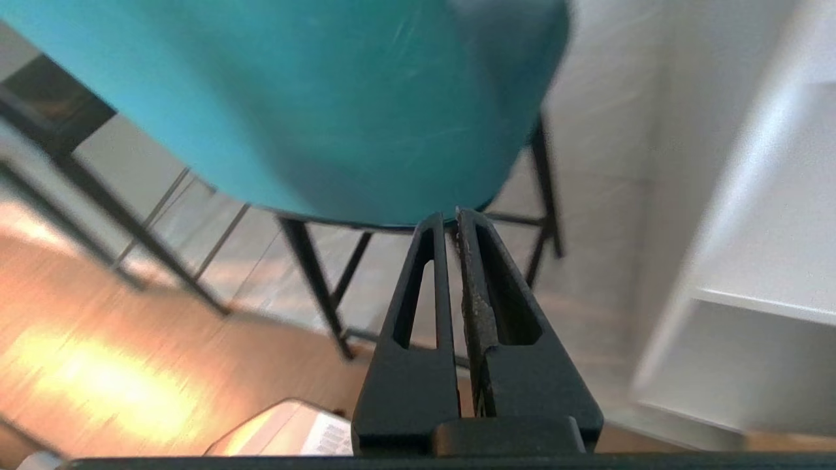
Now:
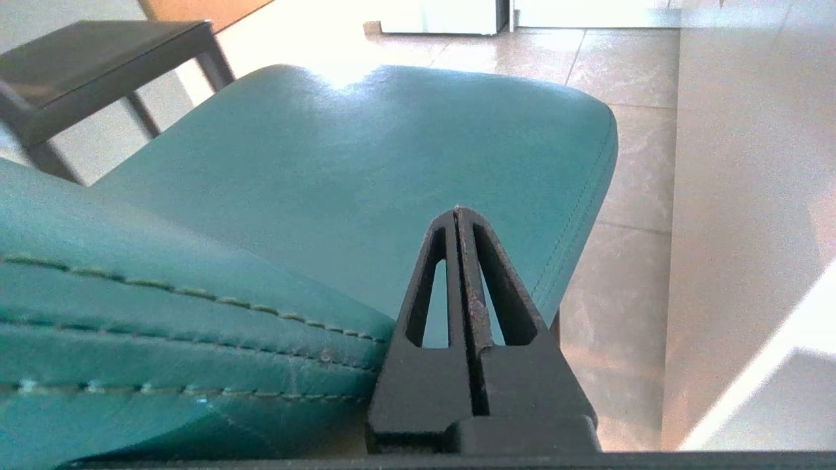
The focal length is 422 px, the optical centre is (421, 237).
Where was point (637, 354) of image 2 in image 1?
[619, 302]
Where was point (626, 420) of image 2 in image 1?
[604, 360]
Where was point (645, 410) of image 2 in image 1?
[624, 352]
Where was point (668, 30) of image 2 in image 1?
out of view
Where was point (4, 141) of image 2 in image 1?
out of view
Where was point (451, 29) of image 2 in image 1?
out of view
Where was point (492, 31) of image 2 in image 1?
out of view
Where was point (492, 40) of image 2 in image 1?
out of view
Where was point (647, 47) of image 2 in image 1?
out of view
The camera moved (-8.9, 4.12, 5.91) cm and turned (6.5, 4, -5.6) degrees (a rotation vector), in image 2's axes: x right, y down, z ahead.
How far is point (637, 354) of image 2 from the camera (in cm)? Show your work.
Same point in image 1: (619, 302)
Lens distortion: small
With the camera's turn undone = (619, 302) rotated by (-6.5, -4, 5.6) degrees = (579, 367)
Disparity in x = 579 - 637 = -58 px
Pixels from centre = 579 - 421 = 158 px
Depth = (focal length * move right - pixels from centre * move ahead) / disparity = (422 * (-8.9) - 158 * 5.91) / (-58) = (-3755.8 - 933.78) / (-58) = -4689.58 / (-58) = 80.9 cm
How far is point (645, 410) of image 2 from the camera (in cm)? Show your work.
Same point in image 1: (624, 352)
Lens distortion: small
With the camera's turn undone = (624, 352) rotated by (-6.5, -4, 5.6) degrees = (582, 419)
Disparity in x = 582 - 645 = -63 px
Pixels from centre = 582 - 421 = 161 px
Depth = (focal length * move right - pixels from centre * move ahead) / disparity = (422 * (-8.9) - 161 * 5.91) / (-63) = (-3755.8 - 951.51) / (-63) = -4707.31 / (-63) = 74.7 cm
